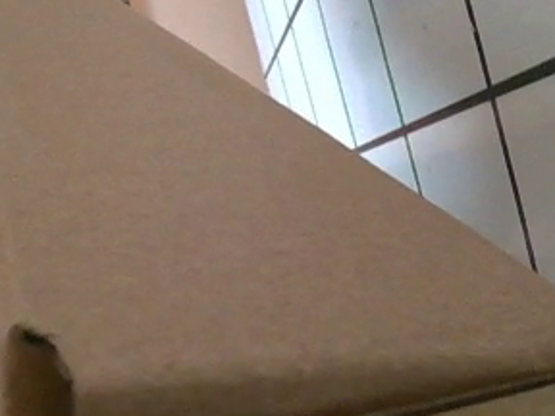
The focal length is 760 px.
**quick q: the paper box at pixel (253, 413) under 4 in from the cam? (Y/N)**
Y

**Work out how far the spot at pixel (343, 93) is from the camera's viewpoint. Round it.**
43 cm

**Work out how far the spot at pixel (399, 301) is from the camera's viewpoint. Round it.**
6 cm

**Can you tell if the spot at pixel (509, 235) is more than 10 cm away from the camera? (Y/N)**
Y

